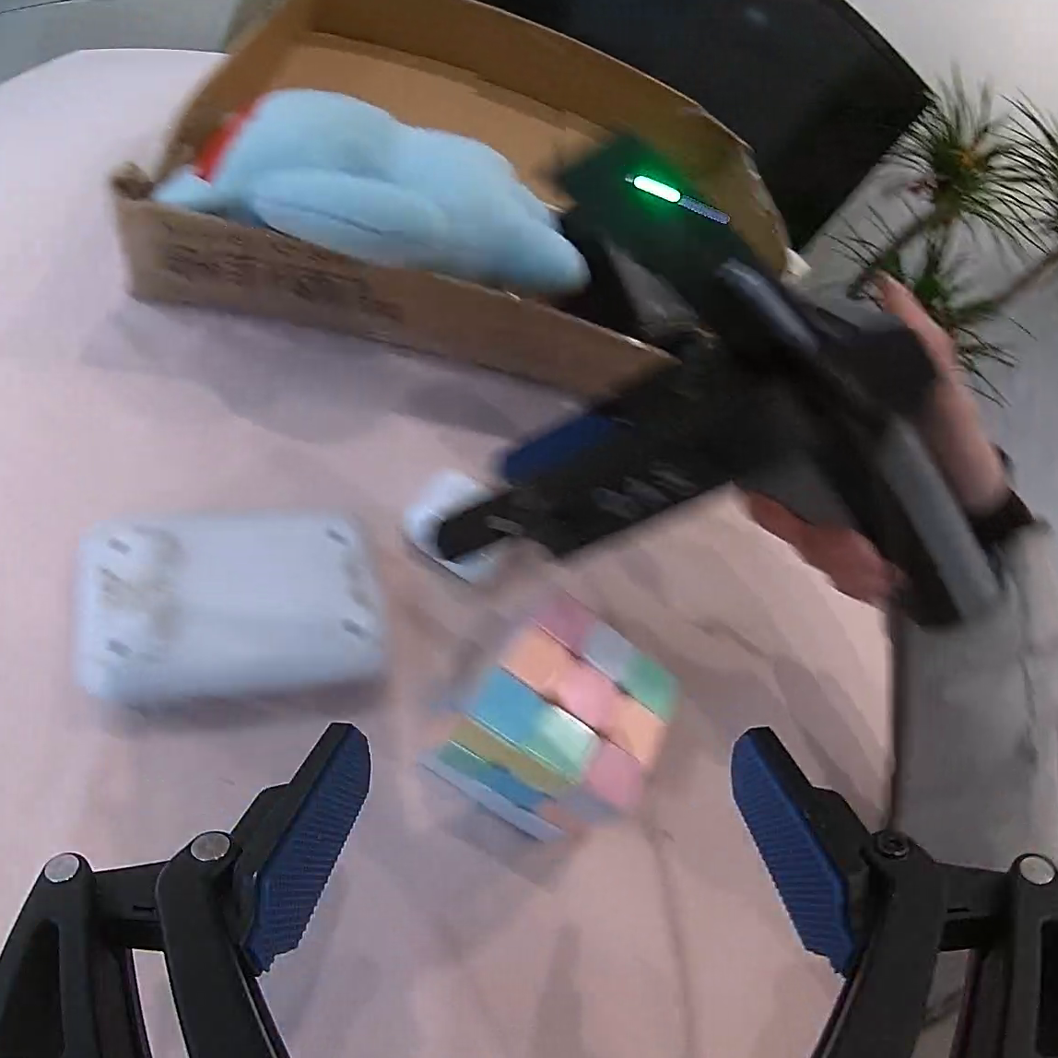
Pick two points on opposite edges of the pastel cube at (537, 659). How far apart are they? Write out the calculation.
Real size ≈ 1.8 cm
Opposite edges: (512, 642), (563, 677)
Apparent size = √((563 − 512)² + (677 − 642)²) = 62 px
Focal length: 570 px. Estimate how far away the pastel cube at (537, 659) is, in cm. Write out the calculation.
Distance = focal length × real size / apparent size = 570 × 1.8 / 62 = 16.5 cm
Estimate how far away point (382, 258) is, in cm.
19.5
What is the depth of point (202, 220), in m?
0.165
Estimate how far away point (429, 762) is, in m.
0.177
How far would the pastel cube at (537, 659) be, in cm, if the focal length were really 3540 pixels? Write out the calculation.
Distance = focal length × real size / apparent size = 3540 × 1.8 / 62 = 102.8 cm
